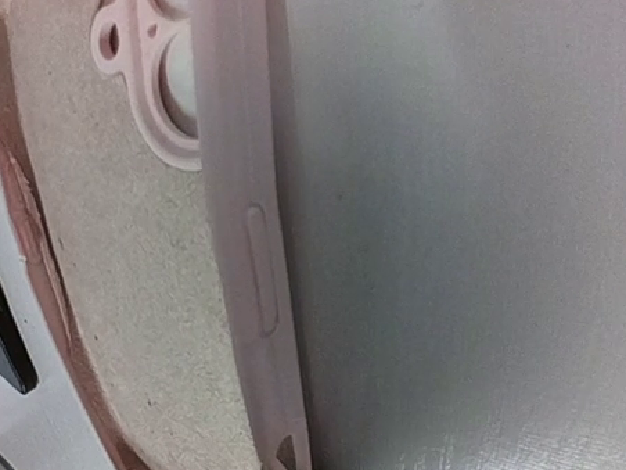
Of point (63, 376) and point (391, 357), the one farther from the camera is point (63, 376).
Taking depth into account, point (40, 265) and point (366, 39) are 10.4cm apart.
Seen from the camera, point (529, 279) lies at a depth of 5.2cm.
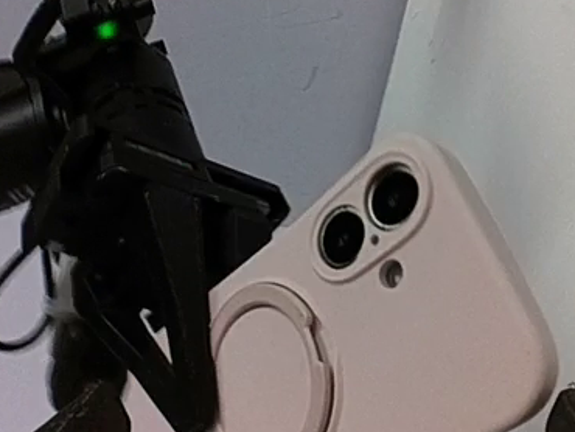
Of point (568, 339) and point (181, 328), the one farther from the camera is point (568, 339).
Taking depth into account, point (233, 22) and point (547, 289) are 58.9cm apart.
Seen from the camera, point (292, 140) lies at a depth of 87.0cm.
